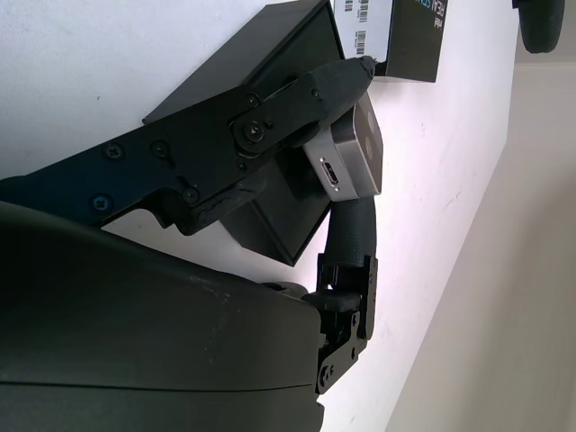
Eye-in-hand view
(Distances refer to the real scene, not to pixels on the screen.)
measured distance the spot at <413, 138> to the spot at <262, 239>	30.6 cm.
the spot at <533, 233> depth (from camera)	99.3 cm.
the spot at <224, 106> vs the spot at <413, 138> farther	The spot at <413, 138>.
